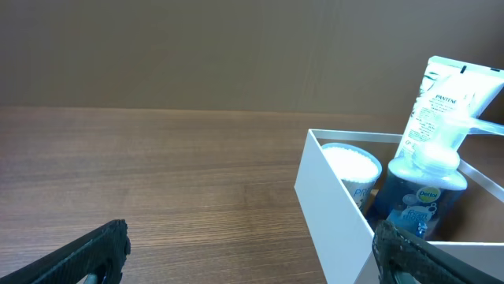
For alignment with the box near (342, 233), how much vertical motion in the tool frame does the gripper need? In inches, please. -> I'd say 4.4 inches down.
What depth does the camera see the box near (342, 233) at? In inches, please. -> That's 9.5 inches.
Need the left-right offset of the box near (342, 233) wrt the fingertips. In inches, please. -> Looks like 3.4 inches right.
